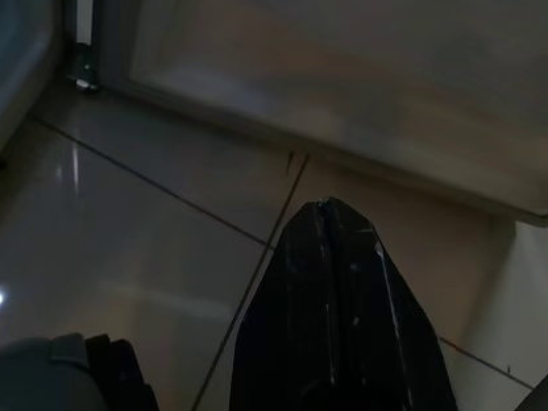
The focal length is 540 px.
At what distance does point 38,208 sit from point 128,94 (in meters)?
0.138

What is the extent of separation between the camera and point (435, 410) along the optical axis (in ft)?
0.217

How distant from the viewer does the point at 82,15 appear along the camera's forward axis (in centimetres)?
47.2

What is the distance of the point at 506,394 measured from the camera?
2.057ft

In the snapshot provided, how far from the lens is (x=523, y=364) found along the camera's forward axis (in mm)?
642

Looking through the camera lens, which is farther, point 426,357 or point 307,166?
point 307,166

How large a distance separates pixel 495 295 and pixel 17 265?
52.9 centimetres

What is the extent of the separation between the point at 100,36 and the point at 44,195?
0.166 metres

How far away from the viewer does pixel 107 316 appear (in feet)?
1.683

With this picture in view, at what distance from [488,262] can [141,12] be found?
1.635 feet

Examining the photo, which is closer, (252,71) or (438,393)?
(438,393)

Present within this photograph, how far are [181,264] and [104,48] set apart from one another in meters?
0.219

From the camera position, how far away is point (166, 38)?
43.2 centimetres

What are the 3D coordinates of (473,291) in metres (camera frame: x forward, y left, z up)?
(0.646, -0.240, -0.103)

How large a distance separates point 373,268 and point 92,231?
48.3 cm

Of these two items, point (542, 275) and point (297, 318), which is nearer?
point (297, 318)

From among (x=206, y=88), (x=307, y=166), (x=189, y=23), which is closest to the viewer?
(x=189, y=23)

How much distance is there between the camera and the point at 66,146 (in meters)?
0.534

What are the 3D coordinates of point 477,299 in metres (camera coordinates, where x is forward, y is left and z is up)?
(0.645, -0.244, -0.112)

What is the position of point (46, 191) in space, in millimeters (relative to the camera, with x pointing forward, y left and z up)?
(520, 217, 14)

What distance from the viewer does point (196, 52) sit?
1.470 feet

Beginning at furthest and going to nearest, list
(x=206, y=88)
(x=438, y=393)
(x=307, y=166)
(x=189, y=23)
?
(x=307, y=166) > (x=206, y=88) > (x=189, y=23) > (x=438, y=393)

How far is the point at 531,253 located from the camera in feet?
2.248
